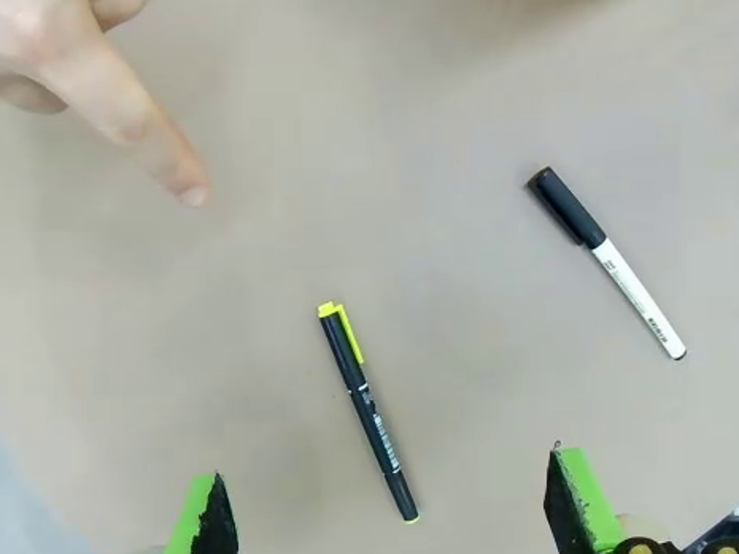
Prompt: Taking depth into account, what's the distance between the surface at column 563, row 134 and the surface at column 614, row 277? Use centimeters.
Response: about 8.4 cm

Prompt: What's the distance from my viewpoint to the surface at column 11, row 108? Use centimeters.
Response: about 29.3 cm

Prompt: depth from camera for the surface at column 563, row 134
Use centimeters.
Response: about 30.0 cm

